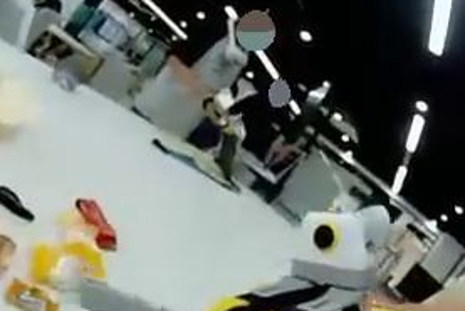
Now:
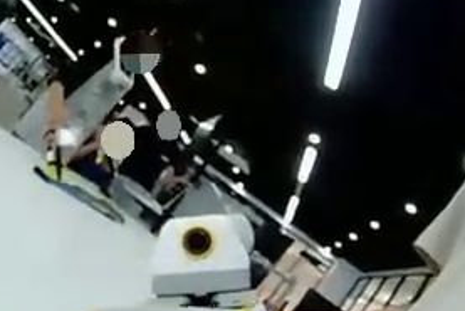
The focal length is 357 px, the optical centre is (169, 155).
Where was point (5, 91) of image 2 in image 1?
[112, 66]
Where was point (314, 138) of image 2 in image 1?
[422, 106]
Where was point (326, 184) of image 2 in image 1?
[433, 153]
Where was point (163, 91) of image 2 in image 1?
[271, 61]
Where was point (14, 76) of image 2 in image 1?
[119, 51]
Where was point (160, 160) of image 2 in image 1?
[271, 129]
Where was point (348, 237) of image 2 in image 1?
[454, 211]
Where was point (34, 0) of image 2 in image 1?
out of view
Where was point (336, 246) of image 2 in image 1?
[442, 219]
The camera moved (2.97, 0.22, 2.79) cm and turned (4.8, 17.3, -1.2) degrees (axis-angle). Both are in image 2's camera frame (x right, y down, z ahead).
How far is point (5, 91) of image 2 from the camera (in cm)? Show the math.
Same point in image 1: (112, 66)
Lens distortion: too large to triangulate
Depth ≈ 462.3 cm
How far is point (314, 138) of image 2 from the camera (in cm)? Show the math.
Same point in image 1: (422, 106)
Lens distortion: too large to triangulate
Depth ≈ 399.5 cm
